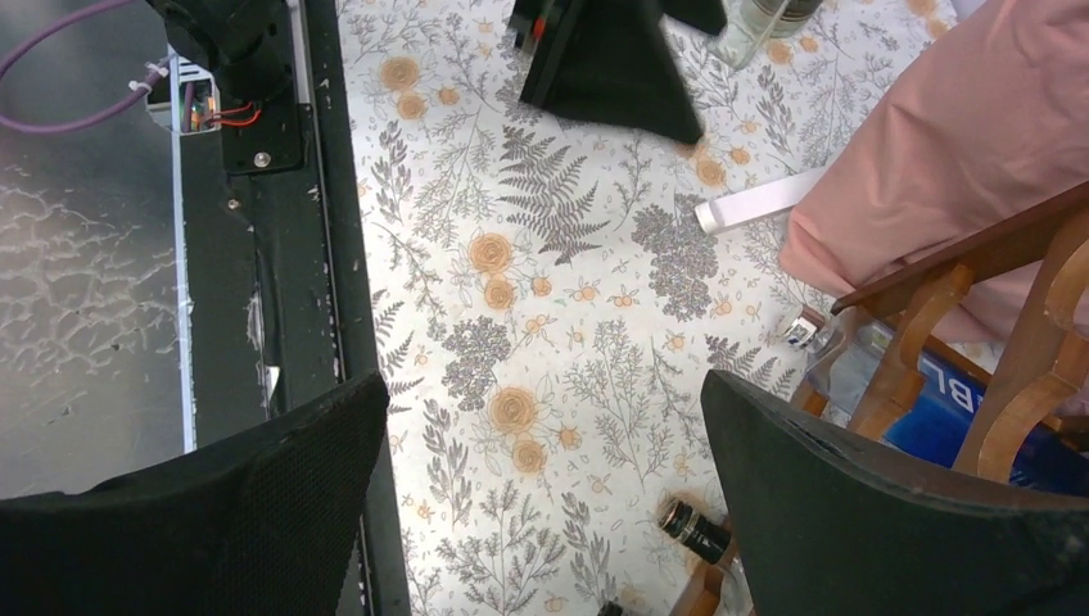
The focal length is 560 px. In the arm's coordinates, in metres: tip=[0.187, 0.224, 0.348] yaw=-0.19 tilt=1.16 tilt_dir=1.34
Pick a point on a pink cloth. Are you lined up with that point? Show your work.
Pink cloth: pixel (966, 150)
Going straight down, the gripper lands at: (517, 445)
Offset right in the image ≈ 0.284 m
Offset up in the image ≈ 0.176 m
Image right, in the arm's axes = (cos(yaw), sin(yaw)) = (cos(-0.19), sin(-0.19)) = (0.982, -0.189)
Image up, in the arm's axes = (-sin(yaw), cos(yaw)) = (0.189, 0.982)
Move = offset right × image right + offset up × image up = 0.284 × (0.982, -0.189) + 0.176 × (0.189, 0.982) = (0.312, 0.119) m
Goal = tip + move = (0.187, 0.224) + (0.312, 0.119) = (0.499, 0.343) m
Length of the move = √(0.312² + 0.119²) = 0.334 m
Lined up (within 0.02 m)? 0.334 ≥ 0.02, so no
